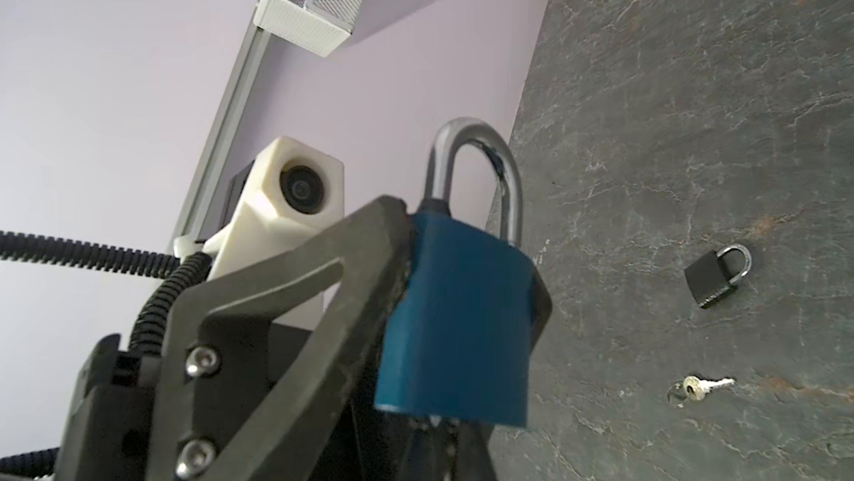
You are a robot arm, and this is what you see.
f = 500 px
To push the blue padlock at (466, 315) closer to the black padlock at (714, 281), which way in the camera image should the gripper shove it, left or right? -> right
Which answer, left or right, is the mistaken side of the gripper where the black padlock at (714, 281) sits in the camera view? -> left
